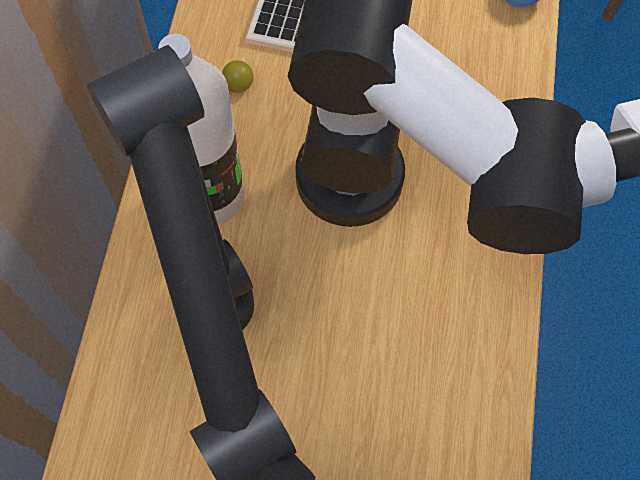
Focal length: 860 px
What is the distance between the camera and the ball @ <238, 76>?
111.9 centimeters
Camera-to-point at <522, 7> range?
119.8 centimeters
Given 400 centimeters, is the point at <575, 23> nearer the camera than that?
yes
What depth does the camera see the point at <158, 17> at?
221.9 centimeters
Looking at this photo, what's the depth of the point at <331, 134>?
93.1 centimeters
